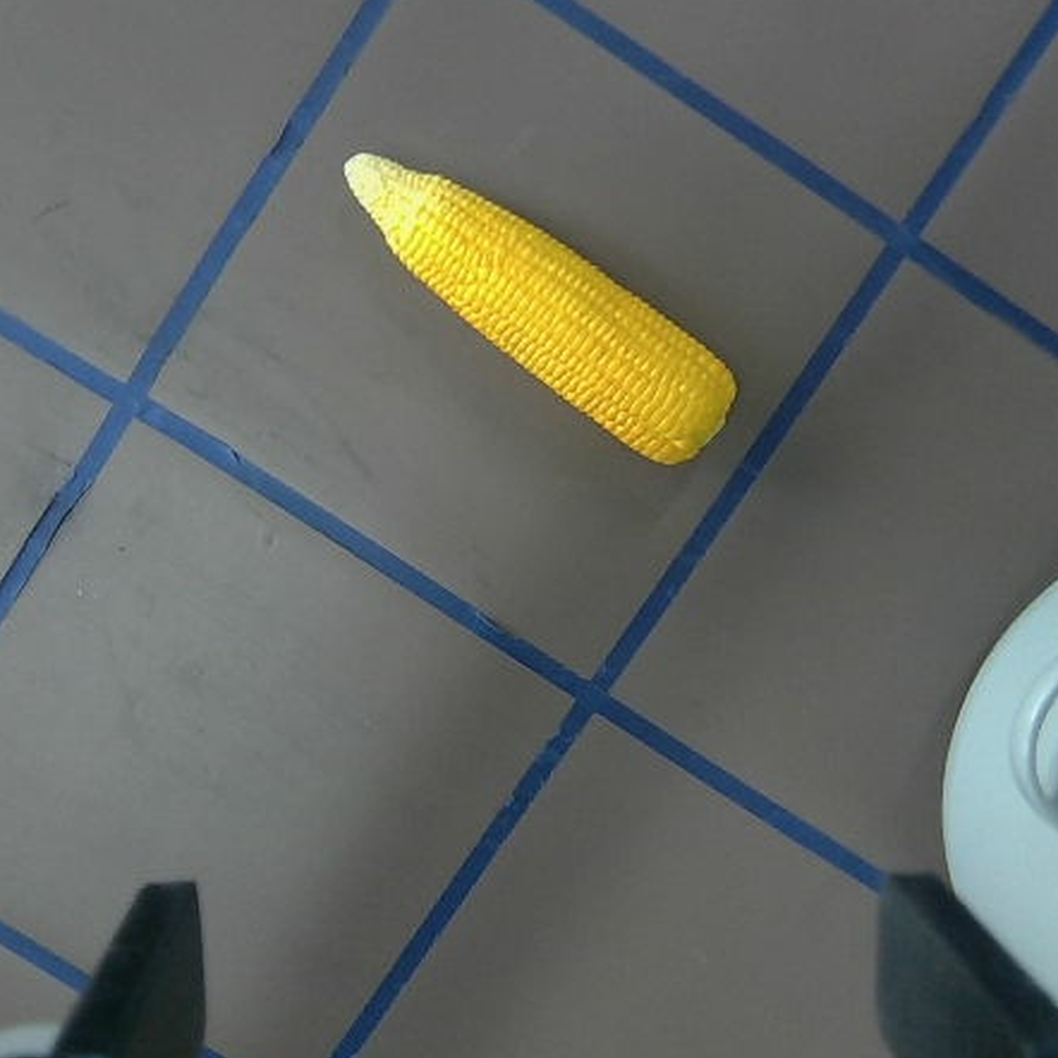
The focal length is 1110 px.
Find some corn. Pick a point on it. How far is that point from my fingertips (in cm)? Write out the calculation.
Where the fingertips would meet: at (530, 904), depth ≈ 16.0 cm
Corn: at (578, 333), depth ≈ 43.1 cm
Ahead = object depth - fingertip depth = 43.1 - 16.0 = 27.1 cm
Right of the fingertips ≈ 3.9 cm
Down from the fingertips ≈ -12.3 cm
Total distance = √(ahead² + right² + down²) = √(27.1² + 3.9² + (-12.3)²) = 30.0 cm
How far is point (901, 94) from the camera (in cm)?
46.6
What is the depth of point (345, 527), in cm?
48.4
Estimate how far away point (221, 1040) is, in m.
0.508
